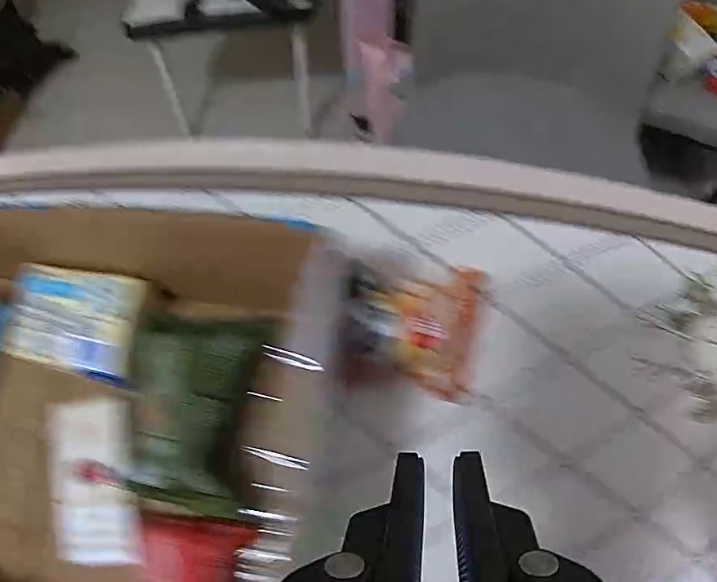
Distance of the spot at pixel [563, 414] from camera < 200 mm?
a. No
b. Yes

a

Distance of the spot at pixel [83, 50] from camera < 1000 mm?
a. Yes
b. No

b

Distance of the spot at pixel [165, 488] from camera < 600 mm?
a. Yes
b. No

a

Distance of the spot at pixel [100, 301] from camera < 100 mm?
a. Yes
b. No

b

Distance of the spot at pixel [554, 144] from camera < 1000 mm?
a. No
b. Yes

b

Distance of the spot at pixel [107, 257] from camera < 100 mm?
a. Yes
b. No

b

